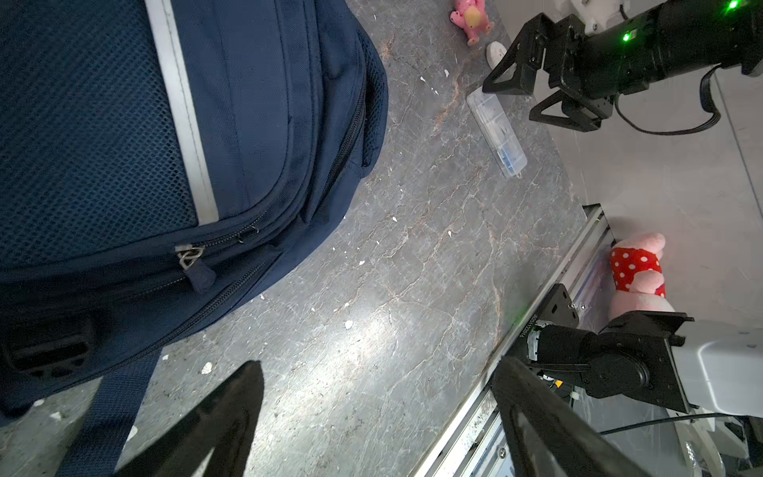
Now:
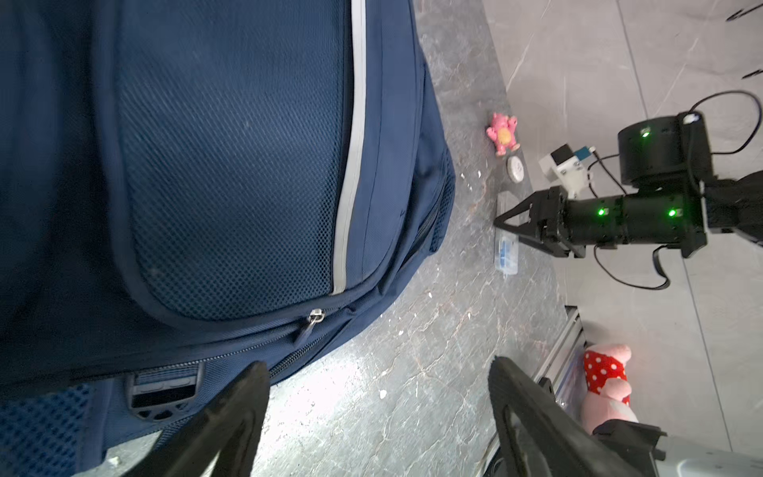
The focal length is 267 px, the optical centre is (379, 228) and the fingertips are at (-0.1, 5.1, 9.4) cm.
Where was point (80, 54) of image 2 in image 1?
out of view
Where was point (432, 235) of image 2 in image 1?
[363, 146]
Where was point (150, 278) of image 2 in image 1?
out of view
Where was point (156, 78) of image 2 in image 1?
out of view
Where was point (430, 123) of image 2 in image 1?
[332, 9]
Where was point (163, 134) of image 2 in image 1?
out of view
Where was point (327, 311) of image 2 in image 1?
[206, 245]
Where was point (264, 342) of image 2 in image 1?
[145, 291]
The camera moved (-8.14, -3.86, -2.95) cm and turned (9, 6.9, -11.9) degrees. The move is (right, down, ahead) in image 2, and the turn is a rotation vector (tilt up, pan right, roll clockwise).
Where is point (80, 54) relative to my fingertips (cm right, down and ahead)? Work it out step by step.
Match in image 1: out of view, so can't triangulate
Depth ~ 9.1 cm
Right of the camera ~ -10.3 cm
Down from the camera ~ -5.5 cm
From the fingertips = (right, down, depth) - fingertips = (-10.3, -5.5, 9.1) - (-0.1, 5.1, 9.4) = (-10.2, -10.6, -0.3) cm
Is that point where the fingertips would close? no
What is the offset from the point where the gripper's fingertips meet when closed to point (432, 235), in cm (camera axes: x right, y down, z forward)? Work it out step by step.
Match in image 1: (363, 146)
Lens distortion: small
With the camera's turn undone = (363, 146) rotated by (-9, -6.9, 11.9) degrees = (344, 185)
Shift in x = 344 - 432 = -88 px
Pixels from centre = 344 - 379 = -35 px
Depth = (focal length * move right - pixels from centre * move ahead) / shift = (267 * (-8.14) - (-35) * (-2.95)) / (-88) = (-2173.38 - 103.25) / (-88) = -2276.63 / (-88) = 25.9 cm
Right of the camera = (x - centre x) * depth / focal length = (432 - 379) * 25.9 / 267 = 5.1 cm
Down from the camera = (y - centre y) * depth / focal length = (235 - 228) * 25.9 / 267 = 0.7 cm
From the fingertips = (right, down, depth) - fingertips = (5.1, 0.7, 25.9) - (-0.1, 5.1, 9.4) = (5.2, -4.4, 16.5) cm
Is that point where the fingertips would close? no
